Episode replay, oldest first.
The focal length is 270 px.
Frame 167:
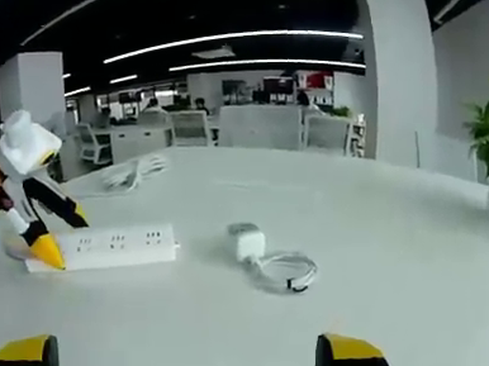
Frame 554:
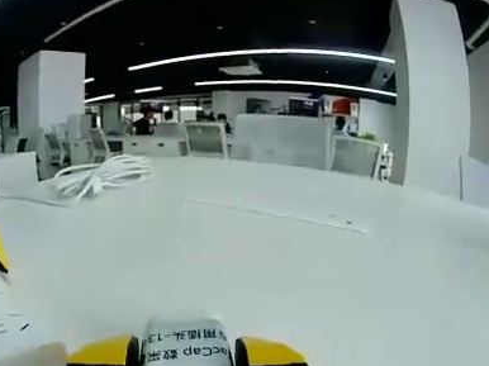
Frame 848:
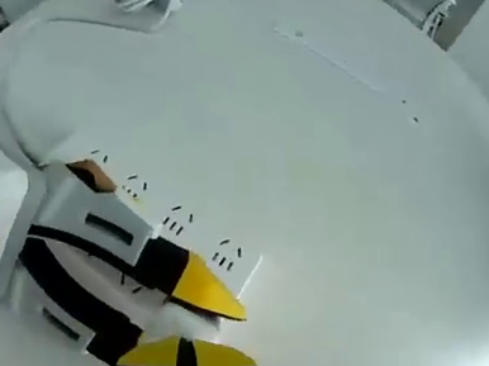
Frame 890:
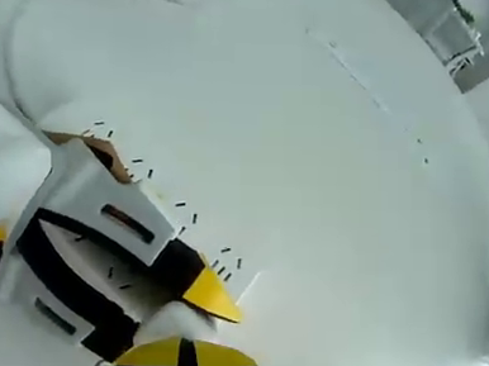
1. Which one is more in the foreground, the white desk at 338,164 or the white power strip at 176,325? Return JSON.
{"value": "white power strip"}
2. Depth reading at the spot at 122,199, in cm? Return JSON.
{"value_cm": 10.7}
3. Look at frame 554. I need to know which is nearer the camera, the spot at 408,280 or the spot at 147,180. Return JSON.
{"value": "spot at 408,280"}
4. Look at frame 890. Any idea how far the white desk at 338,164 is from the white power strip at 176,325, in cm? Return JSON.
{"value_cm": 23.6}
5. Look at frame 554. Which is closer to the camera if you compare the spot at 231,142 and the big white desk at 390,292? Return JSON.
{"value": "big white desk at 390,292"}
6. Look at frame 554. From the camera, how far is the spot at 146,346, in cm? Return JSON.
{"value_cm": 8.3}
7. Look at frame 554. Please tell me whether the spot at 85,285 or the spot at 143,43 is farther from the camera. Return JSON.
{"value": "spot at 143,43"}
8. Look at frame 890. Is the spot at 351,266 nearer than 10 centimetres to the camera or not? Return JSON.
{"value": false}
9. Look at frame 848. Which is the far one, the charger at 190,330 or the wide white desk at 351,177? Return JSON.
{"value": "wide white desk"}
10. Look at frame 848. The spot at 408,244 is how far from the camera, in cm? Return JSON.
{"value_cm": 26.9}
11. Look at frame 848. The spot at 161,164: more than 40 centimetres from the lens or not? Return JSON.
{"value": false}
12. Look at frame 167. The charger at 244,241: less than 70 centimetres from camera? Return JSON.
{"value": true}
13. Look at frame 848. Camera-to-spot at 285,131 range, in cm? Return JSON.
{"value_cm": 28.6}
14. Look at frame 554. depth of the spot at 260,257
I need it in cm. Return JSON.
{"value_cm": 24.3}
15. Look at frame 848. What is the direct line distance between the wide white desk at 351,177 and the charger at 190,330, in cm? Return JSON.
{"value_cm": 23.5}
